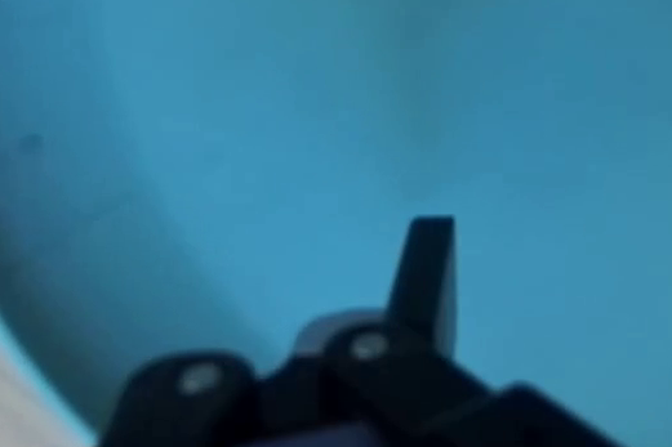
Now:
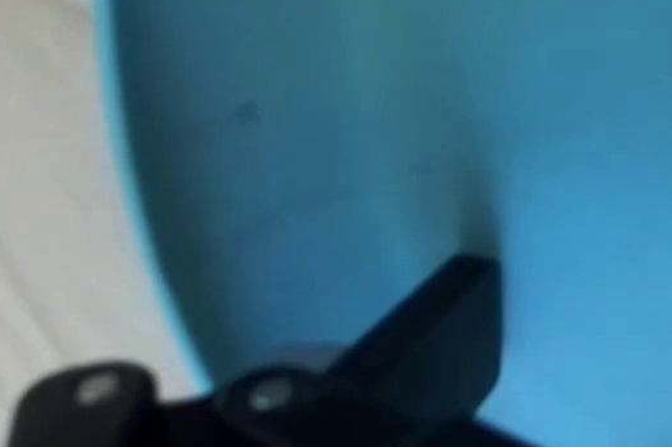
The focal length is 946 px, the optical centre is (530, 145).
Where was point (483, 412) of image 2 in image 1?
on the gripper
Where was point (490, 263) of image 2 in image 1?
moved
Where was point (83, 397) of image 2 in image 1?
on the gripper
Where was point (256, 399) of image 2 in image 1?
on the gripper
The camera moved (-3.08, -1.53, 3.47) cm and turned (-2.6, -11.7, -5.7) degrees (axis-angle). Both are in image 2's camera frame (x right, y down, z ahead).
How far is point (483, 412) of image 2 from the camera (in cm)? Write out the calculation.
In image 1: it moves with the camera, so can't triangulate
Depth ≈ 9.5 cm
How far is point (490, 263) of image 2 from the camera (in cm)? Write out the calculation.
In image 1: it moved, so can't triangulate
Depth ≈ 14.3 cm
